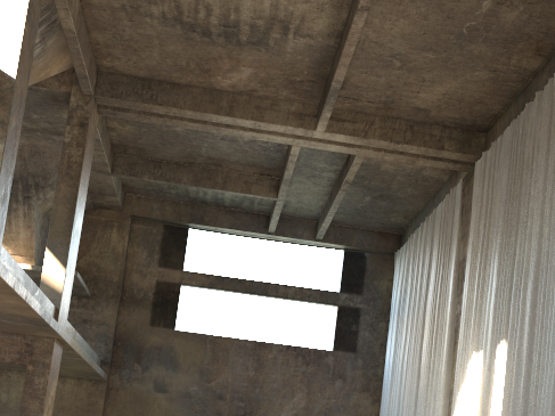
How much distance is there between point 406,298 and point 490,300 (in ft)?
28.0

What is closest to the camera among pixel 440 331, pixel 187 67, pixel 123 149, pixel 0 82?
pixel 0 82

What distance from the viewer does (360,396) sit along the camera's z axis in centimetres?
2913

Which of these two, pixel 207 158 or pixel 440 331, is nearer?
pixel 440 331

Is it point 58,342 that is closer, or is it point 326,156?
point 58,342

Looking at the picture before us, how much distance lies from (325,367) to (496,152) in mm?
11619

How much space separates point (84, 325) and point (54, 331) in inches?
410

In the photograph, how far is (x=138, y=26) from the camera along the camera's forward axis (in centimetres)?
1877

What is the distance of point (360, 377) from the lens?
96.0 ft

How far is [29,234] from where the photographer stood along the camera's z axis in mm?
26293

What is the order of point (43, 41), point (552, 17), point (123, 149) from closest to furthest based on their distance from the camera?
point (552, 17) → point (43, 41) → point (123, 149)

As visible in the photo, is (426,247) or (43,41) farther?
(426,247)

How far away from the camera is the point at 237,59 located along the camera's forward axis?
64.1 ft

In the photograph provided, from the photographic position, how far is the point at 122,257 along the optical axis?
2935cm

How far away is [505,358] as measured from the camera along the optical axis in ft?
54.8

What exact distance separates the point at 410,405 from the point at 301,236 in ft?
24.9

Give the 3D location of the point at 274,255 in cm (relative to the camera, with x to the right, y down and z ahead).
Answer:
(-19, 284, 5906)

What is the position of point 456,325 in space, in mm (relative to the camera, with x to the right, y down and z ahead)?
(3864, 2523, 21335)

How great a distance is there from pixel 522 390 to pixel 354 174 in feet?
30.3

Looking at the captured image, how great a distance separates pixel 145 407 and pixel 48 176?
24.5 feet

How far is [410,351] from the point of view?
2506 centimetres

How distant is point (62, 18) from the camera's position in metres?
17.6

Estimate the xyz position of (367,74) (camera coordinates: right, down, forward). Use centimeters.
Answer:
(172, -249, 1936)
